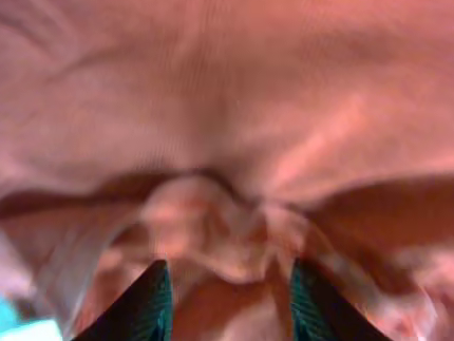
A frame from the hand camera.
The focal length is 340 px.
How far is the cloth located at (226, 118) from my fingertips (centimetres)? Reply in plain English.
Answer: roughly 4.4 cm
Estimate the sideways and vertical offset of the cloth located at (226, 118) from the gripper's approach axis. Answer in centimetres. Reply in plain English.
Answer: You'd move 0.1 cm left and 4.2 cm up.
